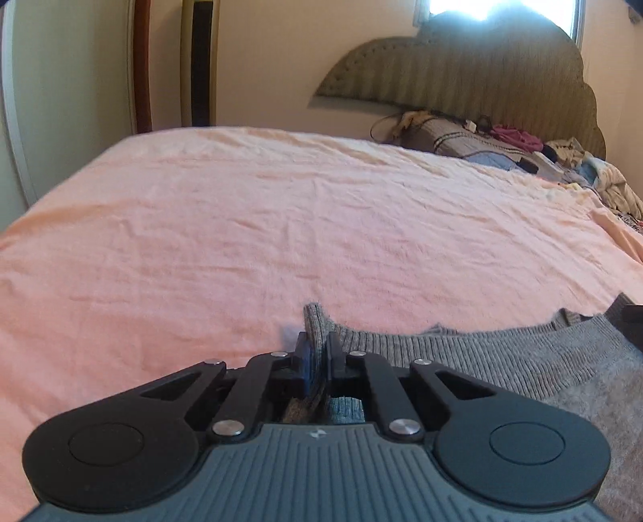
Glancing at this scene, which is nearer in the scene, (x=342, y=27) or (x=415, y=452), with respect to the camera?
(x=415, y=452)

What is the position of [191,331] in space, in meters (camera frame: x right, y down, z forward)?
(-0.078, 0.040, 0.174)

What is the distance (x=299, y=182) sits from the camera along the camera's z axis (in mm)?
349

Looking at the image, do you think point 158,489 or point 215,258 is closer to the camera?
point 158,489

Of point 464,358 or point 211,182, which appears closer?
point 464,358

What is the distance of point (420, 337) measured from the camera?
0.180 meters

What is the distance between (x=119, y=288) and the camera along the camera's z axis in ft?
0.616

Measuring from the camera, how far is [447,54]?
966 mm

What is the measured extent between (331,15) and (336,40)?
11.3cm

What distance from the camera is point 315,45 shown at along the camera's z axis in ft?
3.109

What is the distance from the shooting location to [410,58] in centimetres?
98.8

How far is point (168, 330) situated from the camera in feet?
0.559

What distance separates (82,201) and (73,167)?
25.33 inches

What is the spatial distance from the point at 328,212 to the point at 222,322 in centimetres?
16.7

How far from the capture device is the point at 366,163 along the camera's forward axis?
1.390 feet

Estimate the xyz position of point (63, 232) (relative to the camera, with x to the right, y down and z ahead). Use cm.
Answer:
(-25.8, -3.6, 22.4)

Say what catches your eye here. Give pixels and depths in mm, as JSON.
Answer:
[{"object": "grey knit garment", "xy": [502, 361], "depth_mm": 163}, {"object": "pink bedsheet", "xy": [281, 225], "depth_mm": 275}]

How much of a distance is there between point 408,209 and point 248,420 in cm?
31.5
